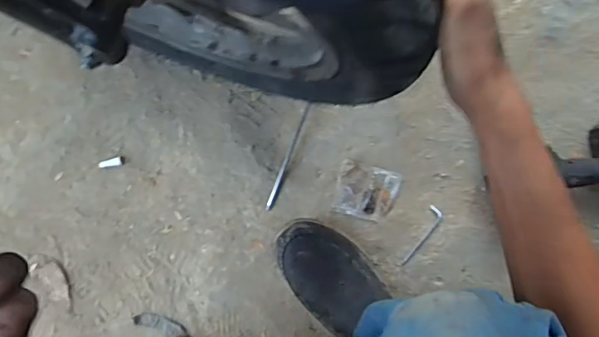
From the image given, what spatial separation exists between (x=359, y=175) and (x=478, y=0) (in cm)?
39.8

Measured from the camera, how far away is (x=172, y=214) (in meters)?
0.691

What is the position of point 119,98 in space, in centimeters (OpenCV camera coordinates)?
(-23.1, -9.1, 68.4)

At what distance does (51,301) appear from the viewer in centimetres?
67.8

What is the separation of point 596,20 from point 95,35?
26.30 inches

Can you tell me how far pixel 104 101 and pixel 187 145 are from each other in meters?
0.116

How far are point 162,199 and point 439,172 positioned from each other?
38.3 centimetres

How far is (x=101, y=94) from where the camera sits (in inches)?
26.80

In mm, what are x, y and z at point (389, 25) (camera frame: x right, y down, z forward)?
(54, -86, 301)

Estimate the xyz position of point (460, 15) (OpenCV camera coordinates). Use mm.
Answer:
(104, -98, 318)

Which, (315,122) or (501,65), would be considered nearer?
(501,65)

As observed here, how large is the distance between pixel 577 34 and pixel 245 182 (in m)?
0.529

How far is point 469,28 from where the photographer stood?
322mm

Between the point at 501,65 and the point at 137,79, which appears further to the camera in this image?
the point at 137,79

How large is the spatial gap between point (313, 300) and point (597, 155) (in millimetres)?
442

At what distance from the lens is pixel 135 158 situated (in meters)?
0.692

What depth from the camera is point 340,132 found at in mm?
692

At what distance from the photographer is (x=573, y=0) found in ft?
2.301

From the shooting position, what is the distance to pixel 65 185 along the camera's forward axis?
0.685 meters

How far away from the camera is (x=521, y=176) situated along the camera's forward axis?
344 mm

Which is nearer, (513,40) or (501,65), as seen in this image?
(501,65)
